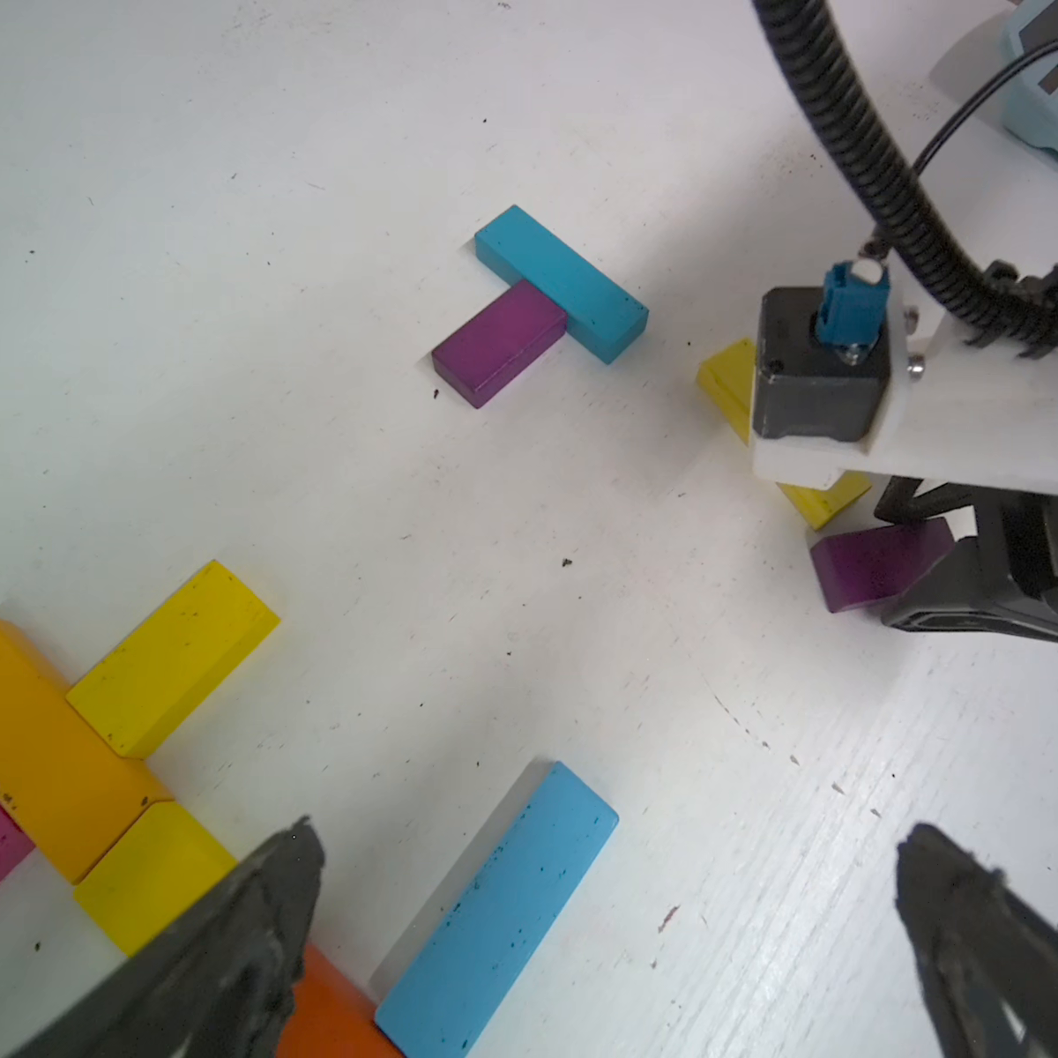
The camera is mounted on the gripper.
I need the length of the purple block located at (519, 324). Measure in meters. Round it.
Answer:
0.06
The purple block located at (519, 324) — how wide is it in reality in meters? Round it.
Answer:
0.03
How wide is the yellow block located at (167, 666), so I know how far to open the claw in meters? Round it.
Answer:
0.03
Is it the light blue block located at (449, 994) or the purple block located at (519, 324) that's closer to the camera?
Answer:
light blue block
